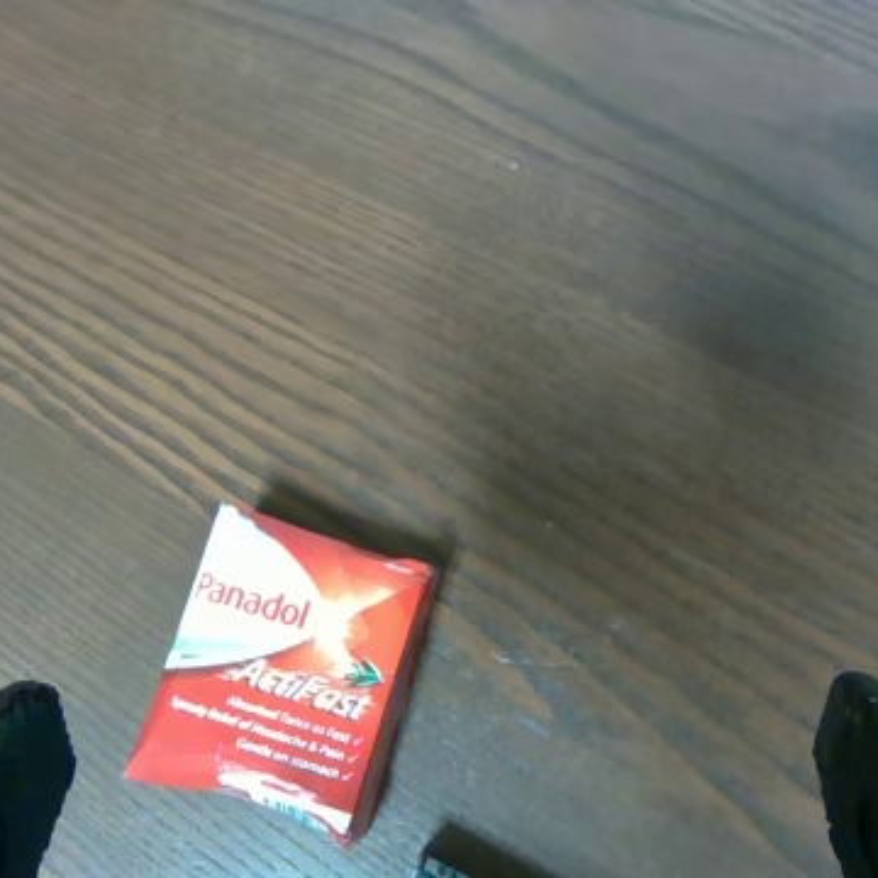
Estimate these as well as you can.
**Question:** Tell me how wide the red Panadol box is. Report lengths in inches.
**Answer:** 2.8 inches.

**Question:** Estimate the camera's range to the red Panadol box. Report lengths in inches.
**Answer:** 8.9 inches.

